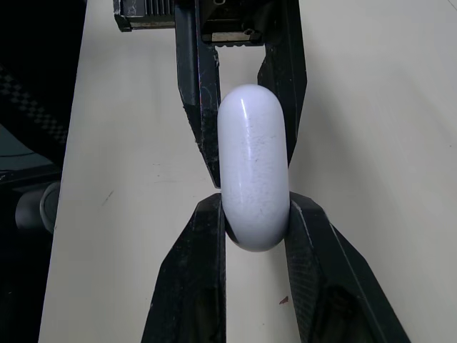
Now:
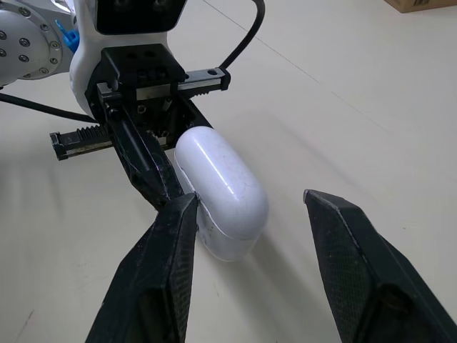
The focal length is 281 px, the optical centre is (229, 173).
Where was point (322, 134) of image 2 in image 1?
[442, 96]
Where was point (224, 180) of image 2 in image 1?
moved
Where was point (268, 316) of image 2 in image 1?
hidden
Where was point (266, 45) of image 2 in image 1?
out of view
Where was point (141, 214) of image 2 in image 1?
hidden
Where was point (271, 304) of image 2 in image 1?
hidden
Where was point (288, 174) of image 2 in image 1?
[382, 134]
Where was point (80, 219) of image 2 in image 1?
[157, 126]
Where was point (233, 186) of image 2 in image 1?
moved
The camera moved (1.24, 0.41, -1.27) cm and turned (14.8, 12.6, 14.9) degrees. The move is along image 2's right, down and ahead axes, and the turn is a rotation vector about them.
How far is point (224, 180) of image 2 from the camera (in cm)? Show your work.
Match in image 1: it moved, so can't triangulate
Depth ≈ 9.7 cm
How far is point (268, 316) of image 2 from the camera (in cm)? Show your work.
Match in image 1: hidden, so can't triangulate
Depth ≈ 17.5 cm
